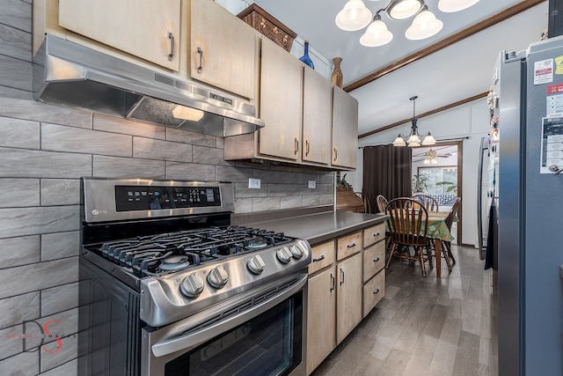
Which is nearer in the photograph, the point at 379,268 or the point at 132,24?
the point at 132,24

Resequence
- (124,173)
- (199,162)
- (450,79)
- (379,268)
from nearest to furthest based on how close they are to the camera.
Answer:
1. (124,173)
2. (199,162)
3. (379,268)
4. (450,79)

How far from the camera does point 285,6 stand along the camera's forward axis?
82.0 inches

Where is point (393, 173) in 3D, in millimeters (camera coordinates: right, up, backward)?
(2534, 318, -5836)

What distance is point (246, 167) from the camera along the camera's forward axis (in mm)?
1889

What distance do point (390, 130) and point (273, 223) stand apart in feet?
16.3

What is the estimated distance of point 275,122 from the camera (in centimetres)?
170

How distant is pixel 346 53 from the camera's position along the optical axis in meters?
2.78

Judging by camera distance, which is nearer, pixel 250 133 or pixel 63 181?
pixel 63 181

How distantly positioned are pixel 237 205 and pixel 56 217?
980 mm

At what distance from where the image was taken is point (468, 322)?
2.20m

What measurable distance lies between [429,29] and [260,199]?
1.76 m

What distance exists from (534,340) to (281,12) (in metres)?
2.53

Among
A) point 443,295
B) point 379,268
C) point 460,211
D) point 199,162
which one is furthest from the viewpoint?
point 460,211

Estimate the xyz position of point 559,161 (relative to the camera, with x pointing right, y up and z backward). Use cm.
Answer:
(98, 9, -91)

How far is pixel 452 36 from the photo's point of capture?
283cm

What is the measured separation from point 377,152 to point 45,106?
5956mm

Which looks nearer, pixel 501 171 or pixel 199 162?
pixel 501 171

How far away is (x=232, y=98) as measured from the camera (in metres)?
1.44

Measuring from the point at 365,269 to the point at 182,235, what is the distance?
4.77 feet

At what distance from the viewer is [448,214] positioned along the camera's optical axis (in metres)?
3.72

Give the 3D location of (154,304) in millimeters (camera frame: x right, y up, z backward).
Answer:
(-322, -294, -654)

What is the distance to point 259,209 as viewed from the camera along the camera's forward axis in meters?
2.00
